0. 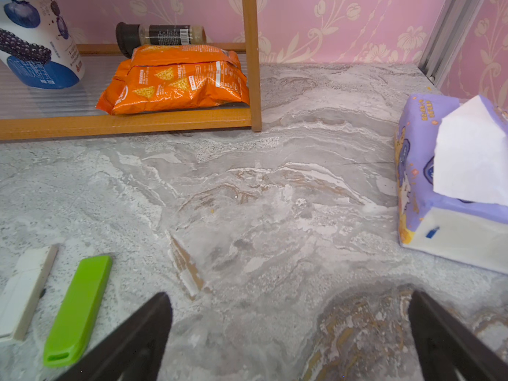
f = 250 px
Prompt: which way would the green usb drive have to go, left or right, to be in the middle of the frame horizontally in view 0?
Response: Right.

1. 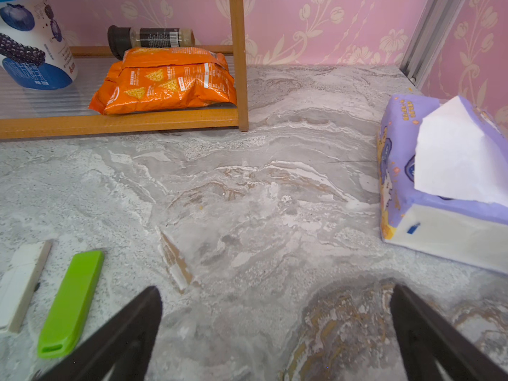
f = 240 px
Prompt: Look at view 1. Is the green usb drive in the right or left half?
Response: Left.

